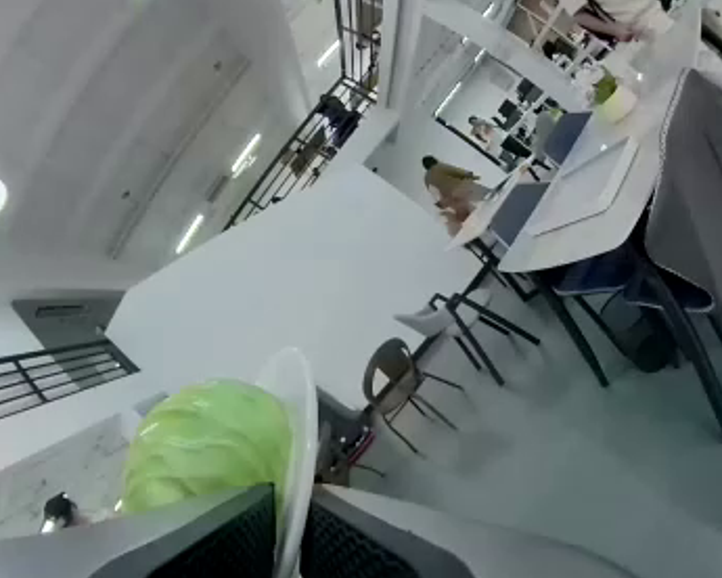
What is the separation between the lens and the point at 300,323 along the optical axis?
343.3cm

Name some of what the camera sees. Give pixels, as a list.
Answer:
- cabbage (201,436)

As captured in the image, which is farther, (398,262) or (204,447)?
(398,262)

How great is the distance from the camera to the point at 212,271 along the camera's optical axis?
11.870 feet

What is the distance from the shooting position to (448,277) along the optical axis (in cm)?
354.2

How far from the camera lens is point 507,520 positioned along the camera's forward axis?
1140 mm

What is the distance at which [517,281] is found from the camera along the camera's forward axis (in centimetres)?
257.6

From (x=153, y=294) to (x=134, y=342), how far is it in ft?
2.338

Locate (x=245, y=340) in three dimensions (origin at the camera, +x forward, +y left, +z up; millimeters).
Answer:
(3415, 1305, -579)

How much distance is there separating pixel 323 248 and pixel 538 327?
2.360 metres

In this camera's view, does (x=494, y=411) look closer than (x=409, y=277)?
Yes

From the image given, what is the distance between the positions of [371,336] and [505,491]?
2.219 metres

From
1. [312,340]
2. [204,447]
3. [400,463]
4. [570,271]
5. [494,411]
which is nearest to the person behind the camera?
[204,447]

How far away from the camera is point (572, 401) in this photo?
53.64 inches

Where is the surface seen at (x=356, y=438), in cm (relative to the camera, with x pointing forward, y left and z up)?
(290.7, -0.1, -145.1)

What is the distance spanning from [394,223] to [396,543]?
3.787 m

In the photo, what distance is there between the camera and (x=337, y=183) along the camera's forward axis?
3.919 metres

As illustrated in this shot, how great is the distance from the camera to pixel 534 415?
59.83 inches
